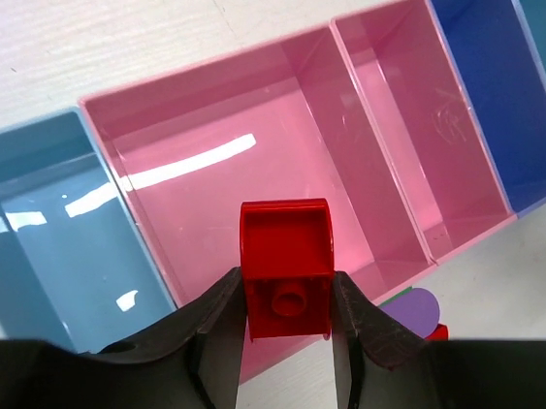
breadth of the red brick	3.3 cm.
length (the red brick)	5.3 cm.
